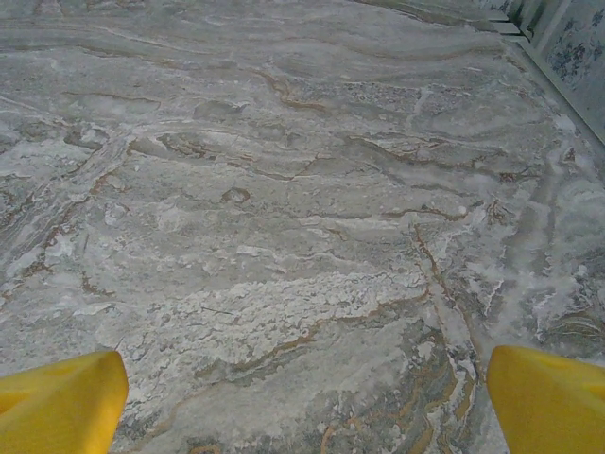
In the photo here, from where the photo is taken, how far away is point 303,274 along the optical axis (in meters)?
0.174

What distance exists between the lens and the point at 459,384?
147mm

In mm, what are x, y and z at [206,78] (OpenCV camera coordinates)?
(-71, -109, 268)

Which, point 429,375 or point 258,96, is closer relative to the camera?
point 429,375

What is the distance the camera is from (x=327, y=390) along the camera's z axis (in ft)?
0.471

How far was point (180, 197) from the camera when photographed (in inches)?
7.81

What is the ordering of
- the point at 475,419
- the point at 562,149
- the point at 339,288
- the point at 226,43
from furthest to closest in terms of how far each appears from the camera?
the point at 226,43 > the point at 562,149 > the point at 339,288 > the point at 475,419

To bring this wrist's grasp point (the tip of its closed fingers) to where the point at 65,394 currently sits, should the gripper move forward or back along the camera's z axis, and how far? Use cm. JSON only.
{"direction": "back", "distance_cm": 2.2}

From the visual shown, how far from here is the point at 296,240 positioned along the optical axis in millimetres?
185

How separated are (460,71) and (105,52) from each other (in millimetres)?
278

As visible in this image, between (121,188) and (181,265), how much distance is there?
0.205ft

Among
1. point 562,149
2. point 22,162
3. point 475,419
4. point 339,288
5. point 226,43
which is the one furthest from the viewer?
point 226,43

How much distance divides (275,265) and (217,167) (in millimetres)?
74

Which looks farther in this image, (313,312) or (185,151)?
(185,151)

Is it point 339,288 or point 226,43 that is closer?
point 339,288

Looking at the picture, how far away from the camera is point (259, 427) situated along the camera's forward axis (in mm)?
134

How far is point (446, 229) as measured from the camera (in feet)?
0.641

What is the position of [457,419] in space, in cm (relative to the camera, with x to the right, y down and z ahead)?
(5.8, 7.3, 14.0)

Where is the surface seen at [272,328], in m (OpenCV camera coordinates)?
(-0.013, 0.043, 0.157)

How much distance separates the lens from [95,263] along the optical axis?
0.171 meters

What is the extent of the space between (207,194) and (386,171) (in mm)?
104

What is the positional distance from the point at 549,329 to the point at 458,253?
2.00 inches

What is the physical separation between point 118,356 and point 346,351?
0.091 metres

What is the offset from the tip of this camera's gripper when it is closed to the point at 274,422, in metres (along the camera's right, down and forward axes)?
(-0.012, 0.037, 0.042)

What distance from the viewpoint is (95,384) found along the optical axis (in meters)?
0.081

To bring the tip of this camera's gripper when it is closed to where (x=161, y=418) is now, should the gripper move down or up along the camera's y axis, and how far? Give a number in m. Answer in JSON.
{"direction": "down", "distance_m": 0.035}

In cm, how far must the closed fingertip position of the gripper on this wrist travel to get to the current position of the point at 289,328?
6.5
